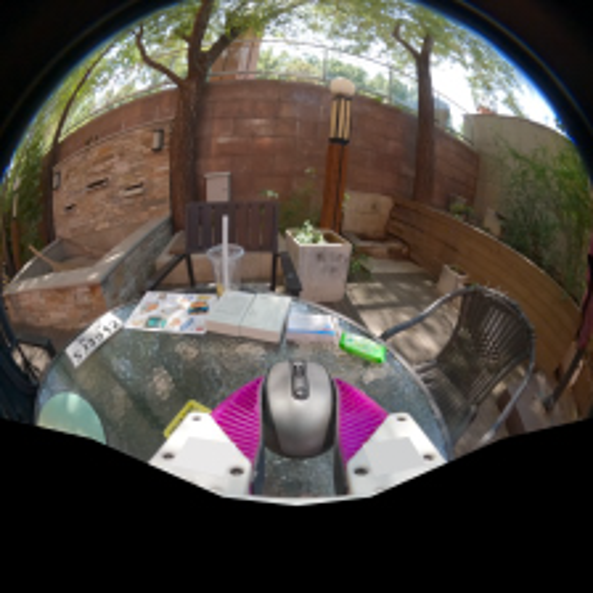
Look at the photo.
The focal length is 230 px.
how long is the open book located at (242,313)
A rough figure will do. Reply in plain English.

Estimated 6 inches.

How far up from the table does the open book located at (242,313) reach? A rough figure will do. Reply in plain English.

It's 1 inch tall.

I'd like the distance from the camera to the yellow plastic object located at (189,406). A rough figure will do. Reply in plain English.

It's about 11 inches away.

